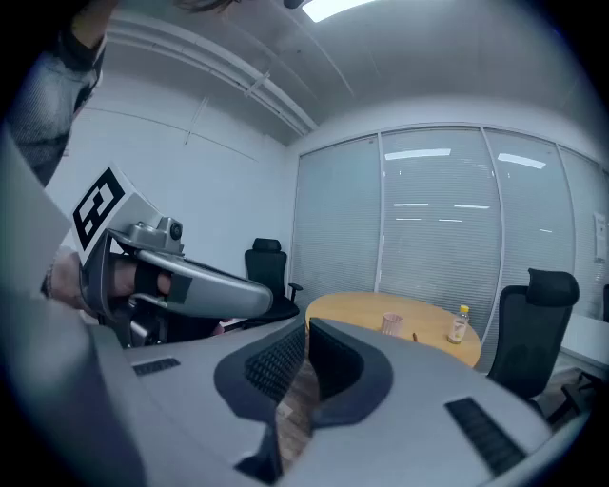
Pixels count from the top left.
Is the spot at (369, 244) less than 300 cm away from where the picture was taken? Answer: yes
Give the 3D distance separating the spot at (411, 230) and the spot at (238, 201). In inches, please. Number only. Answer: 70.2
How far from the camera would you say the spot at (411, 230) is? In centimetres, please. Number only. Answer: 108.9
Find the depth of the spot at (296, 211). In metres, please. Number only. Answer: 1.837
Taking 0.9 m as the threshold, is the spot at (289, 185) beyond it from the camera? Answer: yes
